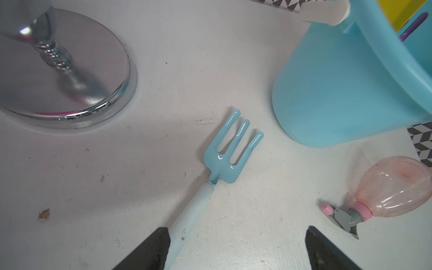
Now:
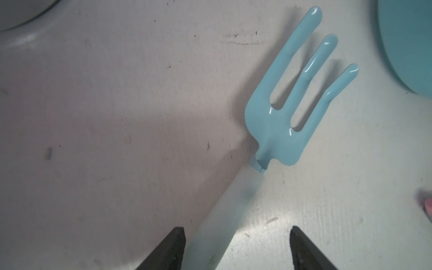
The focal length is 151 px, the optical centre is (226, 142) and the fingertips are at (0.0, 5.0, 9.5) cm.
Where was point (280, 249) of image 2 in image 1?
[228, 237]
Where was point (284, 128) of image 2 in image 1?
[227, 164]
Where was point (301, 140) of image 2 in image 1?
[237, 170]
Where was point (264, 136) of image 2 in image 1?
[215, 168]
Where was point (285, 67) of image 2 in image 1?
[225, 134]
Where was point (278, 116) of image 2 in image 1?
[223, 158]
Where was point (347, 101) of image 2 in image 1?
[263, 148]
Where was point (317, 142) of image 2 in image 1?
[248, 171]
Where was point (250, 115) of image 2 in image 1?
[206, 158]
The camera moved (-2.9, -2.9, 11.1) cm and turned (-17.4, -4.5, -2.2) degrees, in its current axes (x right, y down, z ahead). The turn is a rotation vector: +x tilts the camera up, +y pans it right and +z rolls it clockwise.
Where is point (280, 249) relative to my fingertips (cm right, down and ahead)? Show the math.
Match in image 1: (228, 237)
Lens distortion: small
Without the rotation = (228, 237) rotated by (17.4, 4.5, 2.2) degrees = (237, 182)
Parallax in y = 182 - 249 = -67 px
Pixels from centre = 182 - 142 = 40 px
Depth = (focal length × move down - pixels from centre × move ahead) / parallax = (151 × (-2.9) - 40 × 11.1) / (-67) = (-437.9 - 444) / (-67) = -881.9 / (-67) = 13.2 cm
Right of the camera ≈ 4.7 cm
Down from the camera ≈ 8.7 cm
Offset = (right, down, depth) - fingertips = (4.7, 8.7, 13.2) - (0.0, 5.0, 9.5) = (4.7, 3.7, 3.7) cm
If I closed now, would that point be between the fingertips? no
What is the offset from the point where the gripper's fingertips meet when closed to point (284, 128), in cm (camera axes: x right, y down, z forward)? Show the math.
Match in image 1: (227, 164)
Lens distortion: small
Without the rotation = (227, 164) rotated by (17.4, 4.5, 2.2) degrees = (239, 118)
Parallax in x = 239 - 284 = -45 px
Pixels from centre = 239 - 226 = 13 px
Depth = (focal length × move right - pixels from centre × move ahead) / parallax = (151 × (-2.9) - 13 × 11.1) / (-45) = (-437.9 - 144.3) / (-45) = -582.2 / (-45) = 12.9 cm
Right of the camera = (x - centre x) × depth / focal length = (284 - 226) × 12.9 / 151 = 5.0 cm
Down from the camera = (y - centre y) × depth / focal length = (128 - 142) × 12.9 / 151 = -1.2 cm
Offset = (right, down, depth) - fingertips = (5.0, -1.2, 12.9) - (0.0, 5.0, 9.5) = (5.0, -6.2, 3.4) cm
If I closed now, would that point be between the fingertips? no
